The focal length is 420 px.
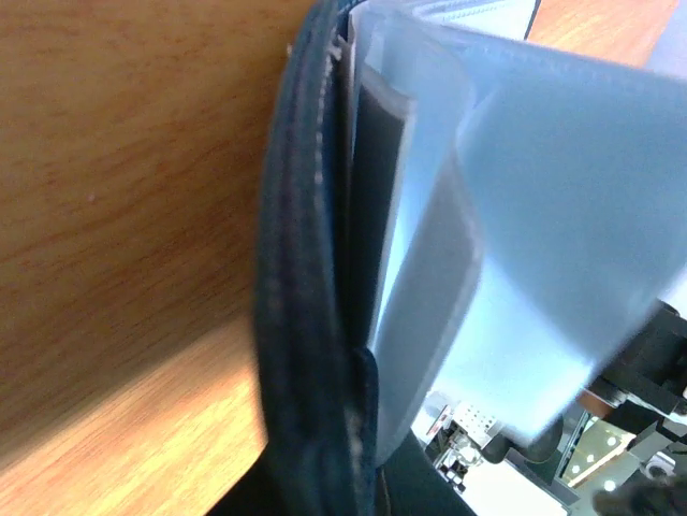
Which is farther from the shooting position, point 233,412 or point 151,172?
point 233,412

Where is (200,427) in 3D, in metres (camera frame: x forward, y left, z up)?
(0.110, 0.037, -0.045)

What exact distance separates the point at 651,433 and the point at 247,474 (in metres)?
0.37

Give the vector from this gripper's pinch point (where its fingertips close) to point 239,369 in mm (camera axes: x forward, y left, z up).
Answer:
(15, 27, 4)

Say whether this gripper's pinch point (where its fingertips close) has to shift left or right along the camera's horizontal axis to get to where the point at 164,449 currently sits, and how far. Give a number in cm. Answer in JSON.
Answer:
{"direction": "left", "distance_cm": 4.4}

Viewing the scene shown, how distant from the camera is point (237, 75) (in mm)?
64

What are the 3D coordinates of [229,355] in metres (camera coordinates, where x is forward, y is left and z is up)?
(0.103, 0.027, -0.025)

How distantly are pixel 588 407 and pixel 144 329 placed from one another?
1.200 feet

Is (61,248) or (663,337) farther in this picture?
(663,337)

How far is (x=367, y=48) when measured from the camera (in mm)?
71

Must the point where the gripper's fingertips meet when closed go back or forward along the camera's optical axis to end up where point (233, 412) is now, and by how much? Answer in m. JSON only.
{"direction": "forward", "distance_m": 0.026}

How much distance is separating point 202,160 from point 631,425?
14.97 inches

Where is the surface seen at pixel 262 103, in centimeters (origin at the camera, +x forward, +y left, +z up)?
(7.0, 1.3, 2.5)

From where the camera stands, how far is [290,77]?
0.07 meters

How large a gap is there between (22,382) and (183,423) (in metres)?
0.05

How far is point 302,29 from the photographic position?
0.225ft

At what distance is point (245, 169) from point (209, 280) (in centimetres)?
2.4

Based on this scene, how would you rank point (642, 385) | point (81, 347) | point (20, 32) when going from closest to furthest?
point (20, 32) → point (81, 347) → point (642, 385)

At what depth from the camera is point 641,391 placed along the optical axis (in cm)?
30.5

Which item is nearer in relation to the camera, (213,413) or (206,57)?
(206,57)

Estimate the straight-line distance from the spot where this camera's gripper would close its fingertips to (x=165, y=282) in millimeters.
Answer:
48

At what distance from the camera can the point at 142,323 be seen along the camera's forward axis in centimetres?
7.5

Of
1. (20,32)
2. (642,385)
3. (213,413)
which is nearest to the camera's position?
(20,32)

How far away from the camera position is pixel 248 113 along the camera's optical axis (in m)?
0.07

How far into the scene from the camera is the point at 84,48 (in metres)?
0.05

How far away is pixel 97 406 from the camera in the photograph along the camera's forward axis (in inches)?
3.02
